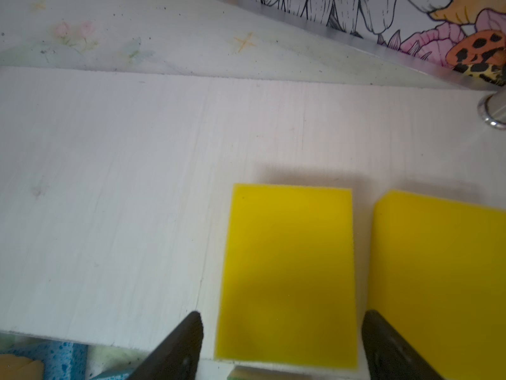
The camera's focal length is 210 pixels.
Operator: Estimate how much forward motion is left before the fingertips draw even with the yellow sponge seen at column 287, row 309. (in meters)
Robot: Around 0.011 m forward.
